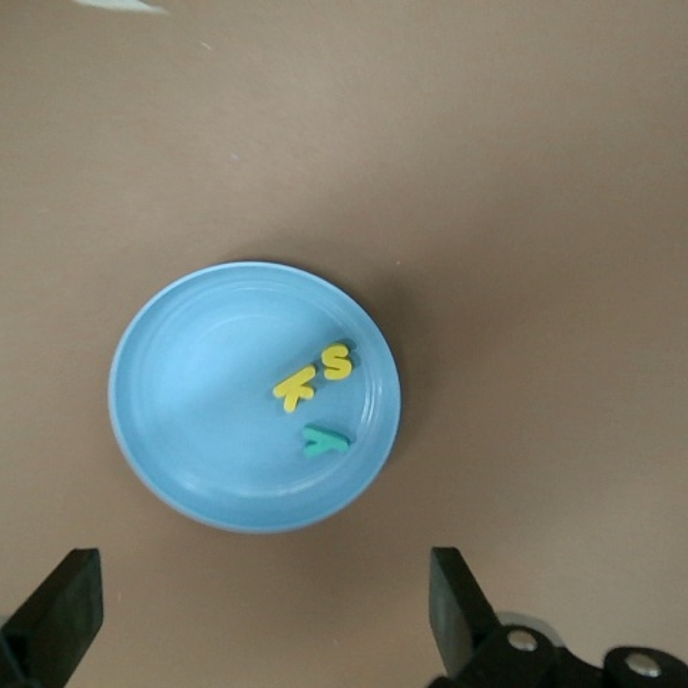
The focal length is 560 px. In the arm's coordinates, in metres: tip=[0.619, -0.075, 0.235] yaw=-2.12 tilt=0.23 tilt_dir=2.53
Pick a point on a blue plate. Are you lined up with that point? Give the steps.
Blue plate: at (204, 430)
Where the gripper would land: (292, 335)
Error right in the image: about -0.066 m
Error up in the image: about -0.071 m
Image right, in the arm's axes = (cos(yaw), sin(yaw)) = (cos(-2.12), sin(-2.12)) = (-0.522, -0.853)
Image up, in the arm's axes = (-sin(yaw), cos(yaw)) = (0.853, -0.522)
Move = error right * image right + error up * image up = -0.066 * (-0.522, -0.853) + (-0.071) * (0.853, -0.522) = (-0.026, 0.093) m
New position = tip + move = (0.619, -0.075) + (-0.026, 0.093) = (0.593, 0.018) m
Distance to move = sqrt((-0.026)^2 + 0.093^2) = 0.097 m
Lined up (within 0.02 m)? 0.097 >= 0.02, so no
